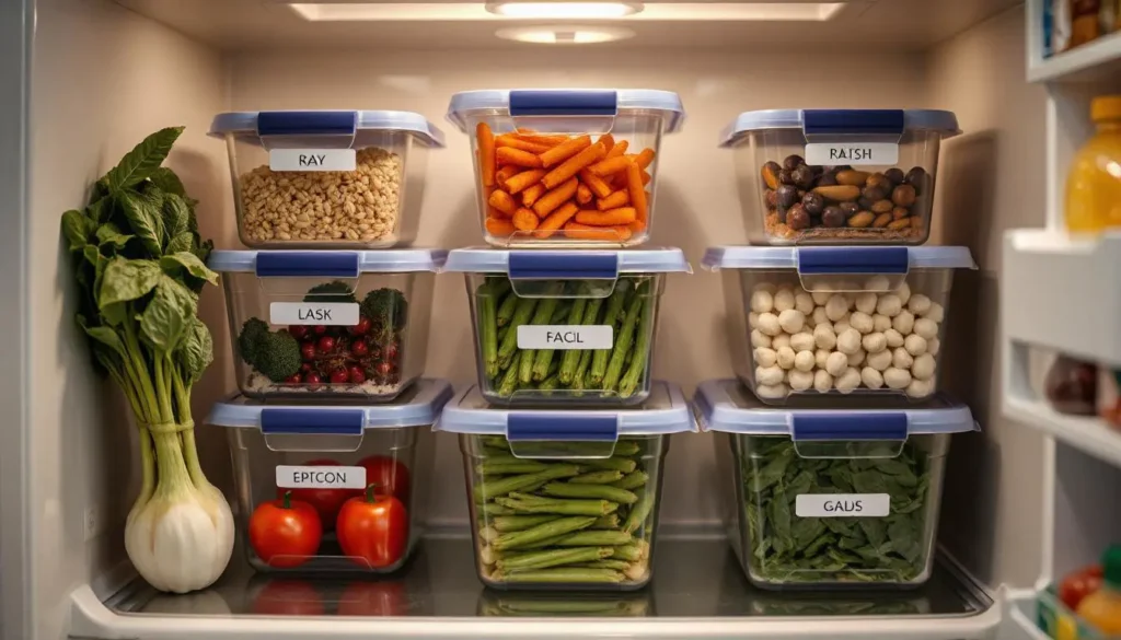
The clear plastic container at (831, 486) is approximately 159 millimetres in width.
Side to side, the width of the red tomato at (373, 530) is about 53 millimetres.
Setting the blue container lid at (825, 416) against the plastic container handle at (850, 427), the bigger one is the blue container lid.
